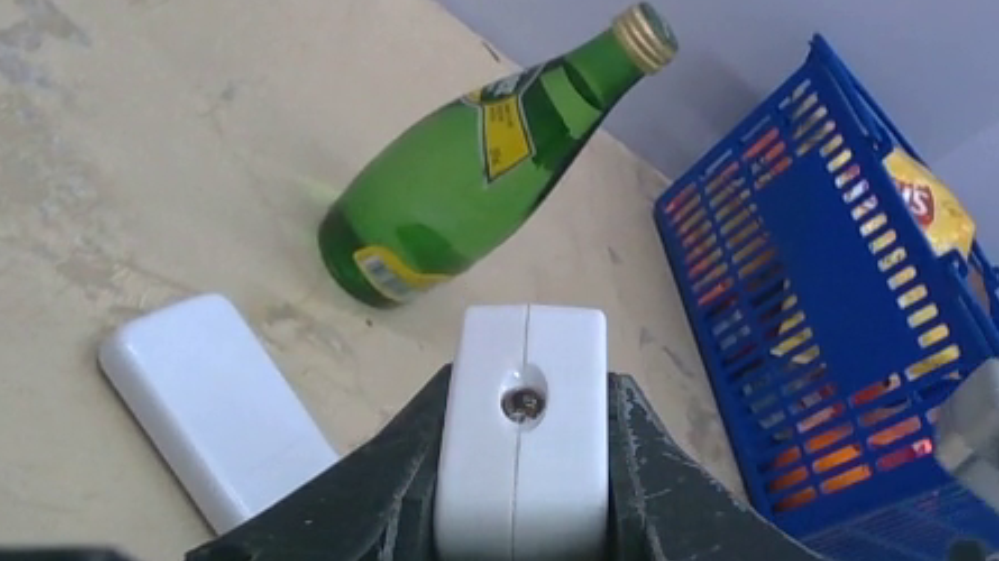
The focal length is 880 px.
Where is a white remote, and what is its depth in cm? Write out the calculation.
Pixel: (196, 375)
Edges: (155, 444), (272, 364)
Apparent span = √((272 − 155)² + (444 − 364)²) = 142 px
Actual span ≈ 5.1 cm
Distance from the camera = focal length × actual span ÷ apparent span = 880 × 5.1 ÷ 142 = 31.6 cm
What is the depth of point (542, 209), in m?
0.625
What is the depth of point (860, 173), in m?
0.646
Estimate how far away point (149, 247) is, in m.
0.333
